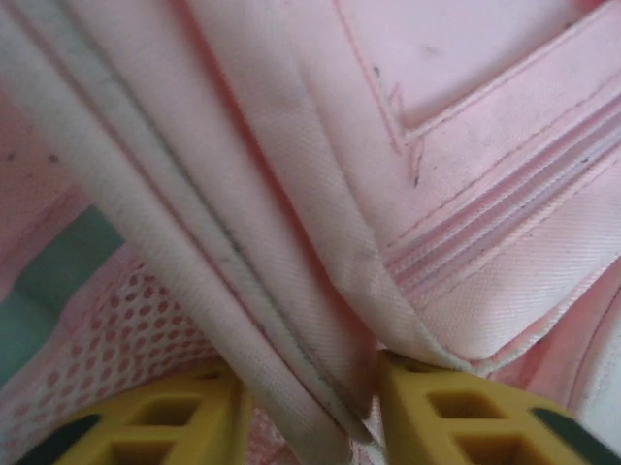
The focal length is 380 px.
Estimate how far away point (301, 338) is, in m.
0.08
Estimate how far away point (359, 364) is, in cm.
8.5
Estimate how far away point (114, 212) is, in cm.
6.0
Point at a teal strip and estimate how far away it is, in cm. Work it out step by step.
Position in the image: (46, 285)
Edges: (20, 275), (63, 309)
Apparent span = sqrt((63 - 20)^2 + (309 - 275)^2) = 55 px
Real span ≈ 1.0 cm
Depth = focal length * real span / apparent span = 380 * 1.0 / 55 = 6.9 cm
